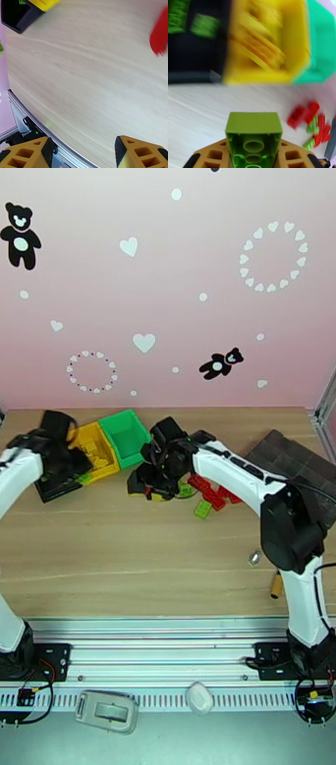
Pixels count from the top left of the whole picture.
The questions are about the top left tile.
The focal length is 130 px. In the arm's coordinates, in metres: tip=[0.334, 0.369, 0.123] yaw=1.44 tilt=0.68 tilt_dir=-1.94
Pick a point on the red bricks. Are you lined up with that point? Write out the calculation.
Red bricks: pixel (165, 29)
Spot straight below the gripper: (130, 94)
Error right in the image: about 0.041 m
Error up in the image: about 0.093 m
Image right, in the arm's axes = (cos(yaw), sin(yaw)) = (cos(1.44), sin(1.44)) = (0.130, 0.991)
Image up, in the arm's axes = (-sin(yaw), cos(yaw)) = (-0.991, 0.130)
Move = error right * image right + error up * image up = 0.041 * (0.130, 0.991) + 0.093 * (-0.991, 0.130) = (-0.087, 0.053) m
Target = tip + move = (0.334, 0.369) + (-0.087, 0.053) = (0.247, 0.422) m
Length of the move = sqrt((-0.087)^2 + 0.053^2) = 0.102 m
Lined up (within 0.02 m)? 0.102 >= 0.02, so no
